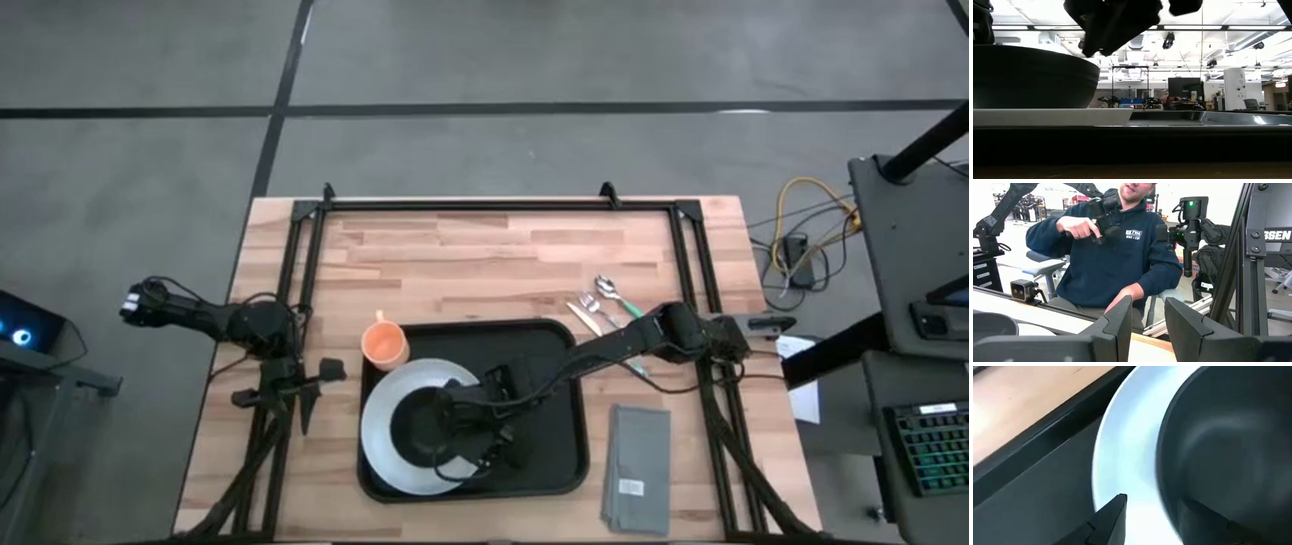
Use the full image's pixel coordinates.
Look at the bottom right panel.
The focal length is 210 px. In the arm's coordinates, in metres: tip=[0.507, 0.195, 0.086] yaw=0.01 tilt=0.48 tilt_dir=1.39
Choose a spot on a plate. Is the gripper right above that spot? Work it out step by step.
Plate: at (1124, 471)
Spot straight below the gripper: (1141, 501)
Offset right in the image: about -0.015 m
Offset up in the image: about 0.025 m
Image right, in the arm's axes = (cos(yaw), sin(yaw)) = (cos(0.01), sin(0.01)) = (1.000, 0.010)
Image up, in the arm's axes = (-sin(yaw), cos(yaw)) = (-0.010, 1.000)
Move = offset right * image right + offset up * image up = -0.015 * (1.000, 0.010) + 0.025 * (-0.010, 1.000) = (-0.015, 0.025) m
New position = tip + move = (0.507, 0.195) + (-0.015, 0.025) = (0.492, 0.220) m
Length of the move = sqrt((-0.015)^2 + 0.025^2) = 0.029 m
Lined up (within 0.02 m)? 0.029 >= 0.02, so no
